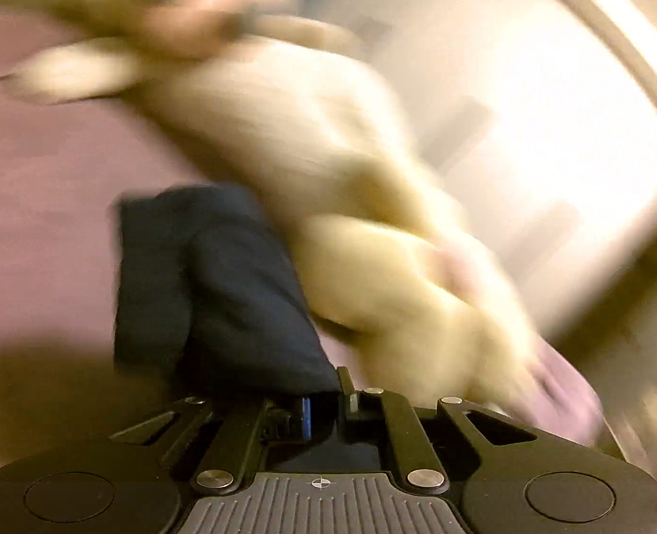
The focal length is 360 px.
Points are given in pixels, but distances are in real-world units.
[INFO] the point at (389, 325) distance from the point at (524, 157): 181 cm
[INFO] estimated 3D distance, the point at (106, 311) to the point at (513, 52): 233 cm
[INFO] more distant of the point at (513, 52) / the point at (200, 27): The point at (513, 52)
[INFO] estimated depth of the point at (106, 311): 26 cm
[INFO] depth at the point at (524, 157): 180 cm
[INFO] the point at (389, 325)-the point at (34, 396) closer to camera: The point at (34, 396)
